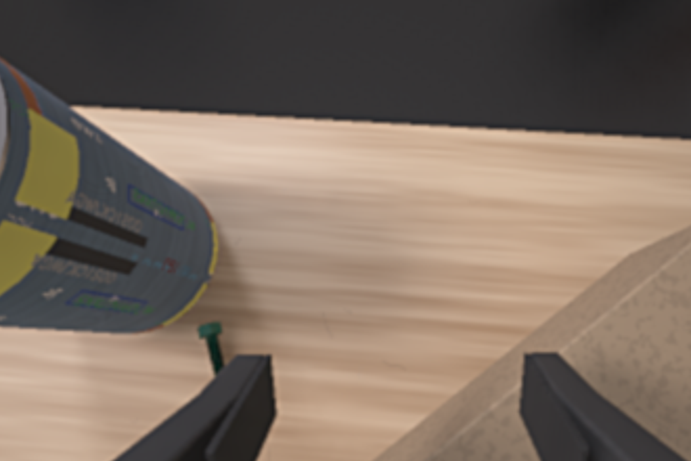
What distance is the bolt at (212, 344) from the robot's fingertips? approximately 11.5 centimeters
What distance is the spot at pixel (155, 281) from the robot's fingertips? approximately 10.9 centimeters
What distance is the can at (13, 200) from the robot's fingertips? approximately 10.0 centimeters
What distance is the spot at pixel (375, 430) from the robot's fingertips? approximately 8.9 centimeters
